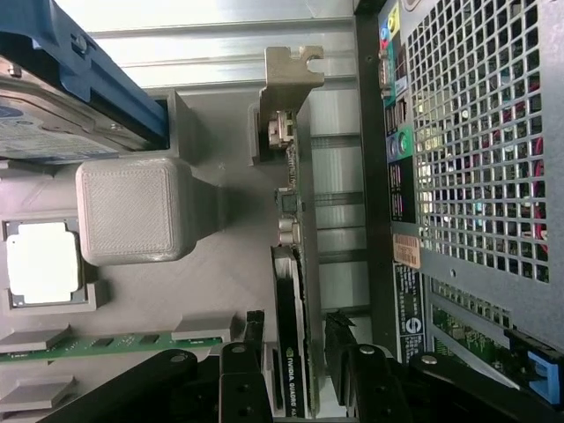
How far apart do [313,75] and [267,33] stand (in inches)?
5.83

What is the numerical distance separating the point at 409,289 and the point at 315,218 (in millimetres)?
76

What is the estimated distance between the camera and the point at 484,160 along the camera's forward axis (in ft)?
0.41

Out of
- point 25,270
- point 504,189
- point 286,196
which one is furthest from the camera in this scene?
point 25,270

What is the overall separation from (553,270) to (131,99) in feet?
0.53

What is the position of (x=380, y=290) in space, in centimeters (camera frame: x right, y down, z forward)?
(6.5, 4.9, 22.6)

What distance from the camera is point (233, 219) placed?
0.23 m

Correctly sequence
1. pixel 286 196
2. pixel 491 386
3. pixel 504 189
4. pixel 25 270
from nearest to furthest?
pixel 491 386, pixel 504 189, pixel 286 196, pixel 25 270

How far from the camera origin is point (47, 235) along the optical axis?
0.21 metres

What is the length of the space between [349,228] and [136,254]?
0.17 metres

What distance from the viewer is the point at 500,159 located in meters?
0.12

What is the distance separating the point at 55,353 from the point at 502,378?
23.0cm

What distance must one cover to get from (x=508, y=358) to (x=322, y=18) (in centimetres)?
22.4

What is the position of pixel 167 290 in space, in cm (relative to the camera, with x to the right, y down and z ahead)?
(-7.6, 5.0, 23.2)

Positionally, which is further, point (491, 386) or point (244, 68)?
point (244, 68)

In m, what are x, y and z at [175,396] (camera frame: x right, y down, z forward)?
(-0.028, 0.048, 0.091)

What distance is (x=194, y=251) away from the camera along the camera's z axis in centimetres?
23.2

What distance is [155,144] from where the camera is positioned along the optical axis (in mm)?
185

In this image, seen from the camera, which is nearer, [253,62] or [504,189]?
[504,189]

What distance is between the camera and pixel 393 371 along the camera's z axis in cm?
9.6

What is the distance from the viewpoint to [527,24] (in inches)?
3.94

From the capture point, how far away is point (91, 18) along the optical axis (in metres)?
0.23
